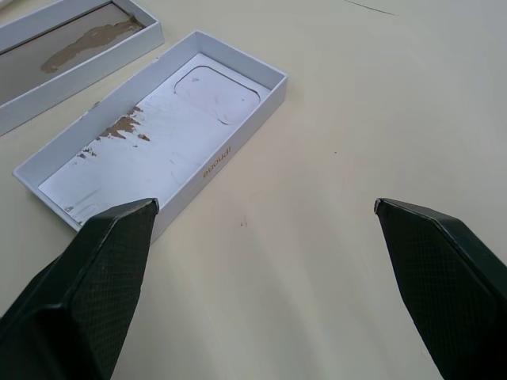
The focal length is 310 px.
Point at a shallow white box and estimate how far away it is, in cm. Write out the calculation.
Location: (159, 138)
Endpoints: (68, 223), (232, 47)
Size in pixels = sqrt((232 - 68)^2 + (223 - 47)^2) = 241 px
Actual size: about 17.8 cm
Depth = focal length * actual size / size in pixels = 310 * 17.8 / 241 = 22.9 cm
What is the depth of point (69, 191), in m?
0.210
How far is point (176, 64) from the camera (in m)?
0.257
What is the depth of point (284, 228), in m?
0.204
